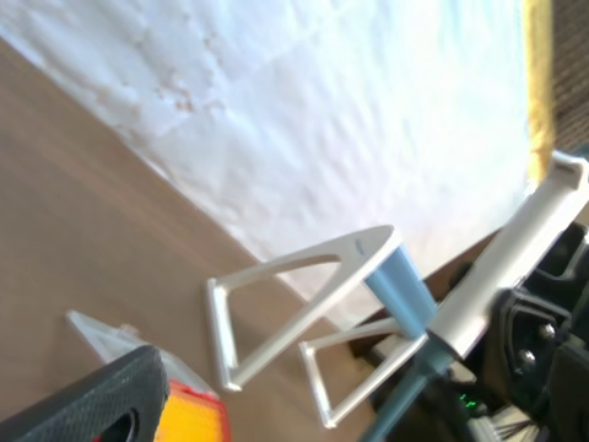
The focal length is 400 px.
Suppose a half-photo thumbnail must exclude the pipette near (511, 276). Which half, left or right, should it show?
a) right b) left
b
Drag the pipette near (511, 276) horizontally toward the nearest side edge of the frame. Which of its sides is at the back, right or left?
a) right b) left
b
